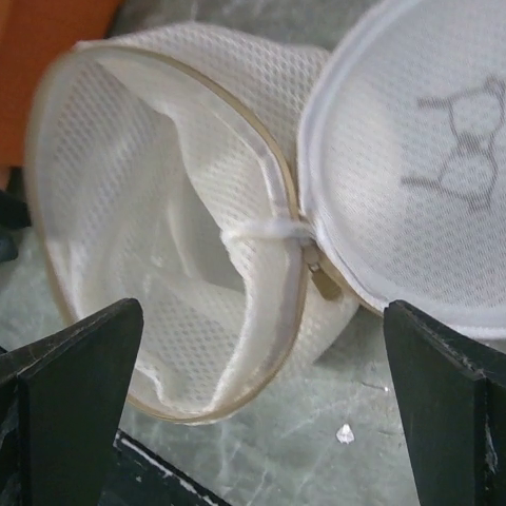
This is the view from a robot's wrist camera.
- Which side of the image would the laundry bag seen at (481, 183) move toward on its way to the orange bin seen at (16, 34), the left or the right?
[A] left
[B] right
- A
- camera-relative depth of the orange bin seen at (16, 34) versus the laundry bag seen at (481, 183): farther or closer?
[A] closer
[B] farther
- B
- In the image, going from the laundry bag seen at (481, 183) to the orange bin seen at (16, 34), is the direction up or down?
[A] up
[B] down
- A
